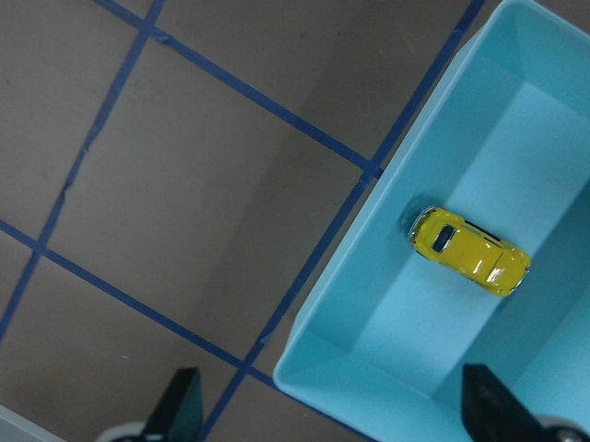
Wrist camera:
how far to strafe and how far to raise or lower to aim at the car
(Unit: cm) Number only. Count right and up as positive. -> (11.3, 2.1)
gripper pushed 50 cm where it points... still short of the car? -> No.
